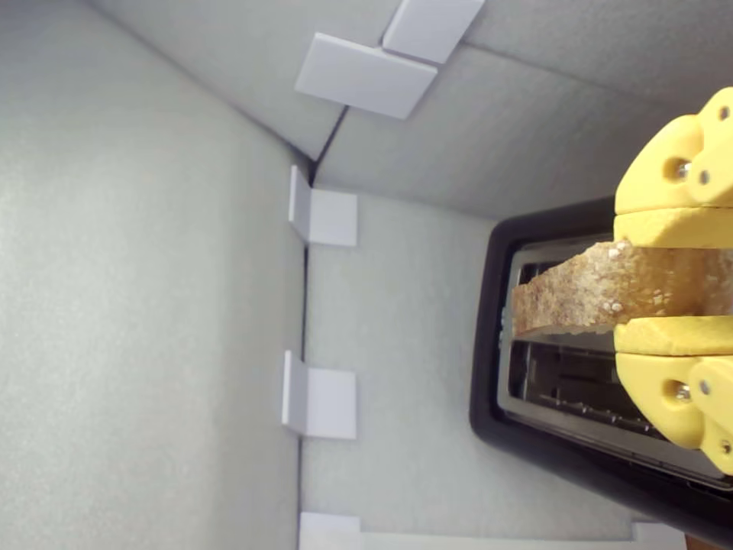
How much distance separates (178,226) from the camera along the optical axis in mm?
485

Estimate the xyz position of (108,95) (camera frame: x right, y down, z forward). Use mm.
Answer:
(-219, -153, 466)

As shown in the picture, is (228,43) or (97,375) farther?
(228,43)

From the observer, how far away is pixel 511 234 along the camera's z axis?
0.593m

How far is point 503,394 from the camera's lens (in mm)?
566

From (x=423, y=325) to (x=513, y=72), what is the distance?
0.298 metres

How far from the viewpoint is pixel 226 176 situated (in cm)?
56.5

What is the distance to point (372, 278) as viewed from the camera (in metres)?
0.703

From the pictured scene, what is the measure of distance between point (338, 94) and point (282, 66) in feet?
0.212

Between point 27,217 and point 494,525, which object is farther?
point 494,525

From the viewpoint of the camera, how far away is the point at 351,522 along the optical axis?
56.9 centimetres

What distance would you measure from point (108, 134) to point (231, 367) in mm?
222

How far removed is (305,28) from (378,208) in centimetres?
27.8

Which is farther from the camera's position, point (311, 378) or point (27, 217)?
point (311, 378)

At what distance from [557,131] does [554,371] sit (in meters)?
0.253

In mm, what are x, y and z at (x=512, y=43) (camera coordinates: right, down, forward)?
(128, -205, 524)

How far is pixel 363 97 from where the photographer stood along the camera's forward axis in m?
0.591

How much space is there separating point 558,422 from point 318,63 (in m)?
0.393

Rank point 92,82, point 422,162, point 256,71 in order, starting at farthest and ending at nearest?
point 422,162 > point 256,71 > point 92,82

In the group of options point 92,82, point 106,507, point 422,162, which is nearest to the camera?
point 106,507

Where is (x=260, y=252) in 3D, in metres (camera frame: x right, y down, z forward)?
(-0.110, -0.024, 0.584)

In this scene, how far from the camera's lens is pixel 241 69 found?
56.3 centimetres

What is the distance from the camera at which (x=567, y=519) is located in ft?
2.147
